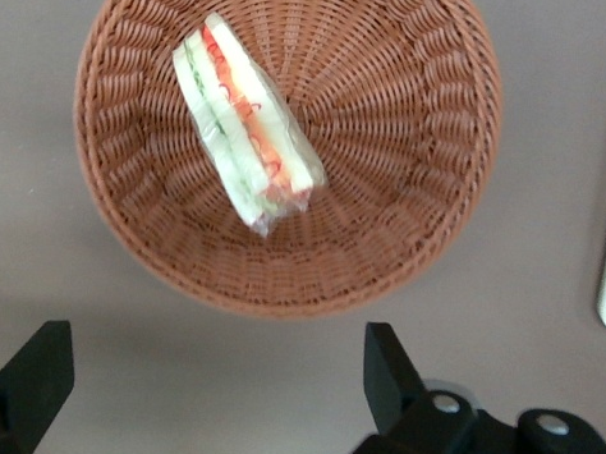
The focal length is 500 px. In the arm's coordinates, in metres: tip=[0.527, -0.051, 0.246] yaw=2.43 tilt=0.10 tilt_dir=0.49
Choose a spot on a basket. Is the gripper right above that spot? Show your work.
Basket: at (409, 87)
Going straight down, the gripper lands at: (243, 210)
Error right in the image ≈ 0.118 m
Error up in the image ≈ 0.056 m
Image right, in the arm's axes = (cos(yaw), sin(yaw)) = (cos(2.43), sin(2.43)) = (-0.757, 0.653)
Image up, in the arm's axes = (-sin(yaw), cos(yaw)) = (-0.653, -0.757)
Move = error right × image right + error up × image up = 0.118 × (-0.757, 0.653) + 0.056 × (-0.653, -0.757) = (-0.126, 0.035) m
New position = tip + move = (0.527, -0.051) + (-0.126, 0.035) = (0.401, -0.016) m
Length of the move = √((-0.126)² + 0.035²) = 0.131 m
Lined up (within 0.02 m)? 0.131 ≥ 0.02, so no
